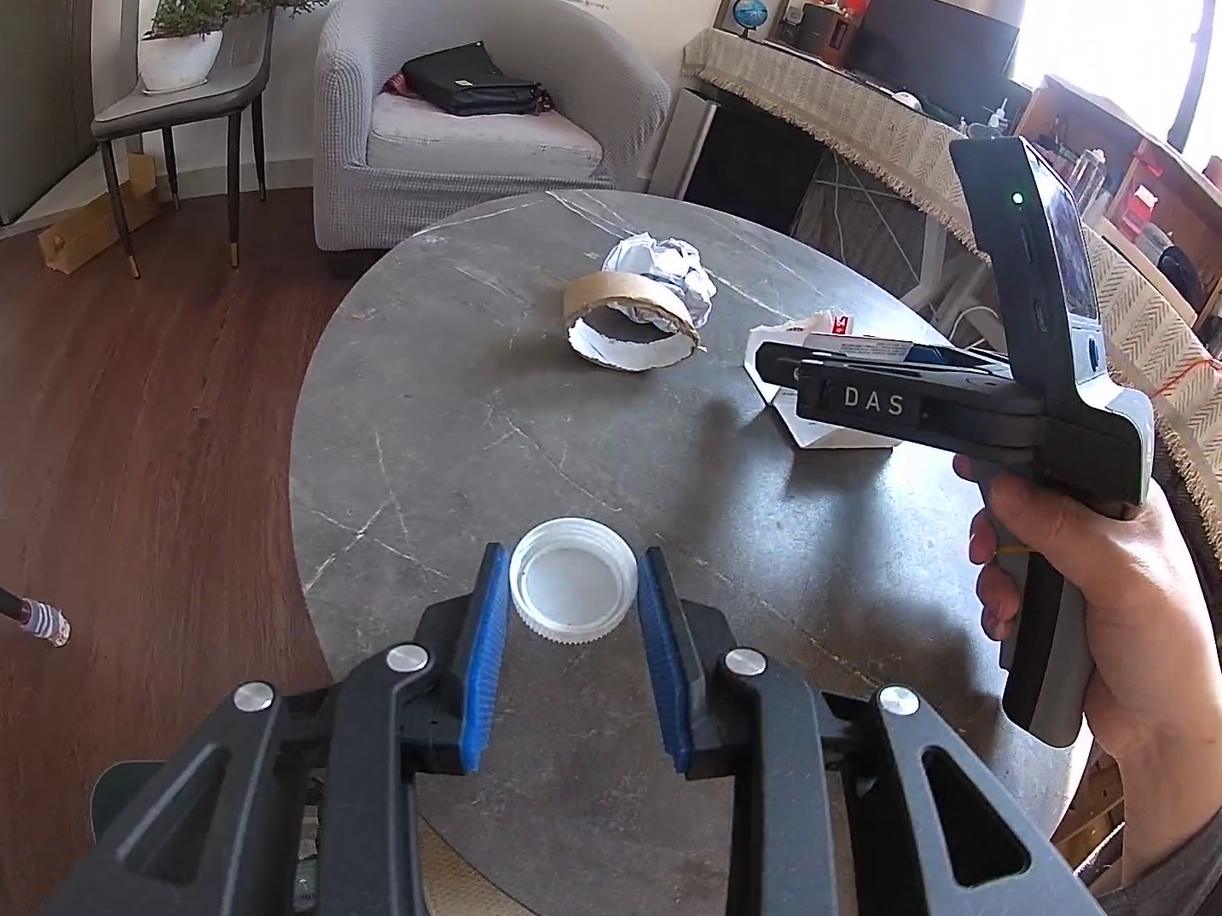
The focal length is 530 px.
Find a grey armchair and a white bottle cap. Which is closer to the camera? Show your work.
Grey armchair: pixel (395, 165), depth ≈ 85.0 cm
White bottle cap: pixel (575, 572), depth ≈ 12.0 cm
Depths: 12.0 < 85.0
Closer: white bottle cap
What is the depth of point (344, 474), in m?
0.16
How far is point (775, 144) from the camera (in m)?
1.37
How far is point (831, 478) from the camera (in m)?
0.21
